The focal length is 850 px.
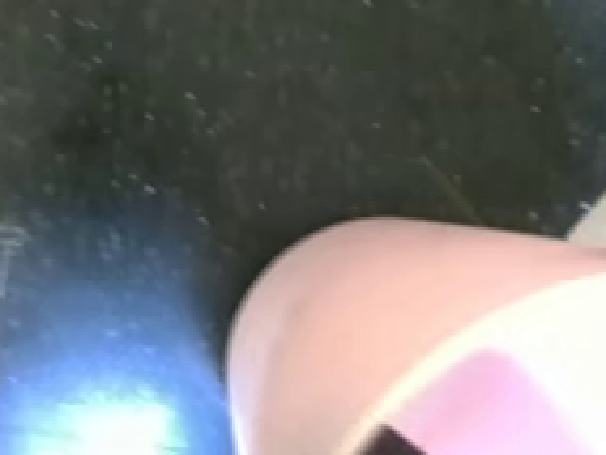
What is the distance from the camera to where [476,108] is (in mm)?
178

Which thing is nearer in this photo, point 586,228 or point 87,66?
point 87,66

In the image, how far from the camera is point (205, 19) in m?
0.16

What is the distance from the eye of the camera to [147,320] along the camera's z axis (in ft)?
0.54

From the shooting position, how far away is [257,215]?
16.9 centimetres

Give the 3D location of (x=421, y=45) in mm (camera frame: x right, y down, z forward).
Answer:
(21, -35, 173)

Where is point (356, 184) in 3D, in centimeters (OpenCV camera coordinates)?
(0.9, -0.8, 17.3)

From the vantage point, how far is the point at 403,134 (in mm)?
175

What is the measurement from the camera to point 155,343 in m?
0.17

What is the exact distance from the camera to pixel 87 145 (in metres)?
0.16

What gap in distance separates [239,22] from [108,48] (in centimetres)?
2.5

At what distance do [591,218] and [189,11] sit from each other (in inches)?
3.57

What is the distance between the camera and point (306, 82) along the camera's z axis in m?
0.17

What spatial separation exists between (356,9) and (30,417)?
10.1 centimetres

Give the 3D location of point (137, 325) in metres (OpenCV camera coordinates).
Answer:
(-0.033, 0.019, 0.165)

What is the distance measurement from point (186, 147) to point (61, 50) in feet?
0.10

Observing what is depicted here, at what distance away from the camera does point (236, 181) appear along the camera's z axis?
6.56 inches

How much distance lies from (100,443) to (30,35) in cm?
8.2

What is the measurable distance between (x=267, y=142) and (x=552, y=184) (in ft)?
0.19

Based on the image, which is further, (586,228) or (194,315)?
(586,228)
